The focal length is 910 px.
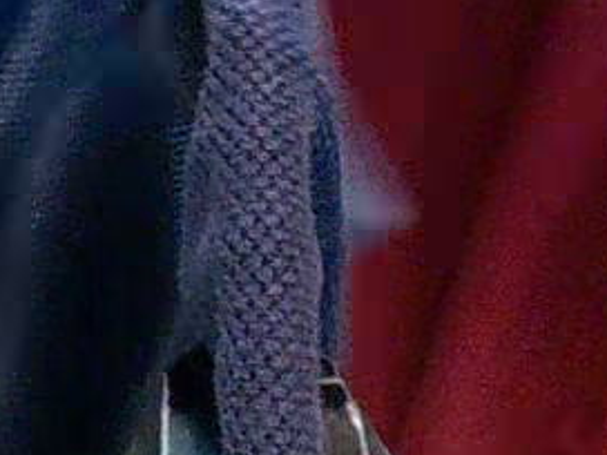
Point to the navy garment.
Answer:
(110, 322)

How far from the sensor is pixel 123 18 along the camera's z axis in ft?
0.323

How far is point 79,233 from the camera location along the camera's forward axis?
114 millimetres

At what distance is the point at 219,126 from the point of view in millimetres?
73

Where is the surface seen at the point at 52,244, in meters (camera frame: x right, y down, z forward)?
(-0.032, 0.002, 0.115)

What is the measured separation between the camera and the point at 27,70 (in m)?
0.113

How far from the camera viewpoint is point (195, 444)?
76mm

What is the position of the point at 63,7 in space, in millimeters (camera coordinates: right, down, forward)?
(-28, -26, 105)

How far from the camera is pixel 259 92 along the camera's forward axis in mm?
74

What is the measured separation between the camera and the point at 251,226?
0.072m

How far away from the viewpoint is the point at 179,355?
0.275ft
